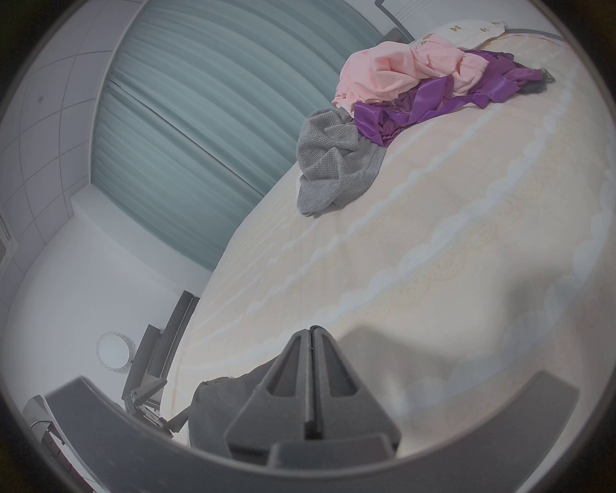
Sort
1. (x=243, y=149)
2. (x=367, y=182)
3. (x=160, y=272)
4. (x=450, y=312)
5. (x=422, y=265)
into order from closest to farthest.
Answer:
(x=450, y=312), (x=422, y=265), (x=367, y=182), (x=243, y=149), (x=160, y=272)

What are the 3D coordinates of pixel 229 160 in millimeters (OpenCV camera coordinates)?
(-698, -776, 1304)

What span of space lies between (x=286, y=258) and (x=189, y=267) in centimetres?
256.8

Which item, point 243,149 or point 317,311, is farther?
point 243,149

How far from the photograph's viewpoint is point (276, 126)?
113.2cm

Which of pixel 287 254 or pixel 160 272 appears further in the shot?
pixel 160 272

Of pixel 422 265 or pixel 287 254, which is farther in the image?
pixel 287 254

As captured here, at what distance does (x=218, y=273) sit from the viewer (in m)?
0.783

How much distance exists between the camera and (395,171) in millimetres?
173

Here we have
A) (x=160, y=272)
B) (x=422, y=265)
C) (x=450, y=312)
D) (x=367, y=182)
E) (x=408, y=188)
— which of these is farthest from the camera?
(x=160, y=272)

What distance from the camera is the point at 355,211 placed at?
19.2cm

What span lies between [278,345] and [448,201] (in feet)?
0.664

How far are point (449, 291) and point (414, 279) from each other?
0.024 metres

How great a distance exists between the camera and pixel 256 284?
299mm

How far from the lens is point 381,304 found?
10.4 cm

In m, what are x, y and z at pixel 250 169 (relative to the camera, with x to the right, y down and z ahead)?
(-0.516, -0.689, 1.370)

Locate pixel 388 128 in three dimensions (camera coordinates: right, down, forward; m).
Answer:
(0.129, -0.189, 0.215)

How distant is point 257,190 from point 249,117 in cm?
64.8

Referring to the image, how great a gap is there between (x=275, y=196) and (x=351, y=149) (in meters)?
0.598

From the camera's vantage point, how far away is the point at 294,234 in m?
0.291

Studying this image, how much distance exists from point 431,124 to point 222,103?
152.7 centimetres

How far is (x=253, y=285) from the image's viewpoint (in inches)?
12.05

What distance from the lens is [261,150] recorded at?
1.262 m
